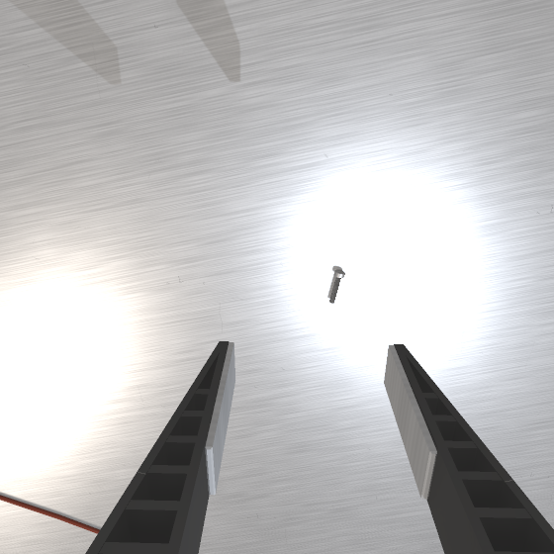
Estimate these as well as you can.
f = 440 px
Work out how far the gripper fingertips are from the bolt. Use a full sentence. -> The distance separating the bolt from the fingertips is 12.3 centimeters.
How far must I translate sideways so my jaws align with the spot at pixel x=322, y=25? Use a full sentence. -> Relative to the jaws, the side-to-side position of the spot at pixel x=322, y=25 is 0.8 centimeters right.
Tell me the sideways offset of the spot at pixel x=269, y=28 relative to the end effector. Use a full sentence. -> Compared with the fingertips, the spot at pixel x=269, y=28 sits off to the side by 1.5 centimeters left.
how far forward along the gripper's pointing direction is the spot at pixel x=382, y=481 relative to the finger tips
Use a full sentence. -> In the pointing direction, the distance still to close between the jaws and the spot at pixel x=382, y=481 is 12.9 centimeters.
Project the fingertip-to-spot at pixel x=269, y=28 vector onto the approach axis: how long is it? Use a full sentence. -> In the pointing direction, the distance still to close between the jaws and the spot at pixel x=269, y=28 is 11.6 centimeters.
